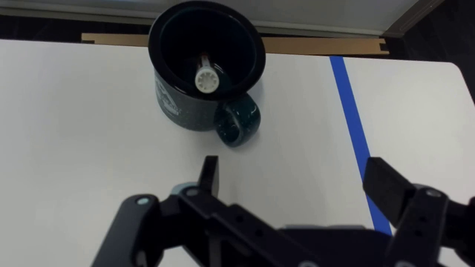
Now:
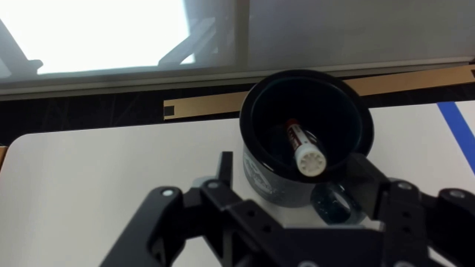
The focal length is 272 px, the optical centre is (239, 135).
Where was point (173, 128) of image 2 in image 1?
[84, 49]
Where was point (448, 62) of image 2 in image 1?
[363, 33]
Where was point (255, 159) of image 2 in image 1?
[162, 78]
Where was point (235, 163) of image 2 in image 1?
[148, 89]
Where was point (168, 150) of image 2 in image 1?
[78, 70]
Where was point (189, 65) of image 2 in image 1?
out of view
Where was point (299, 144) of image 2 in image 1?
[200, 66]
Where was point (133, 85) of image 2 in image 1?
[42, 10]
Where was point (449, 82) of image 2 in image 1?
[361, 52]
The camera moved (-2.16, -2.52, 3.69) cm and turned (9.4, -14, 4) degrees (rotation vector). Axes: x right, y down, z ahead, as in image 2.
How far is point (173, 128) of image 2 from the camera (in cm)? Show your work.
Same point in image 1: (84, 49)
Lens distortion: small
Without the rotation = (84, 49) rotated by (-9.4, 14, -4) degrees = (163, 109)
Disparity in y = 109 - 128 = -19 px
Pixels from centre = 109 - 135 = -26 px
Depth = (focal length * move down - pixels from centre * move ahead) / disparity = (272 * (-2.52) - (-26) * 3.69) / (-19) = (-685.44 - (-95.94)) / (-19) = -589.5 / (-19) = 31.0 cm
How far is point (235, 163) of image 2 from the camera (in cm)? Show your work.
Same point in image 1: (148, 89)
Lens distortion: small
Without the rotation = (148, 89) rotated by (-9.4, 14, -4) degrees = (217, 139)
Disparity in y = 139 - 163 = -24 px
Pixels from centre = 139 - 135 = 4 px
Depth = (focal length * move down - pixels from centre * move ahead) / disparity = (272 * (-2.52) - 4 * 3.69) / (-24) = (-685.44 - 14.76) / (-24) = -700.2 / (-24) = 29.2 cm
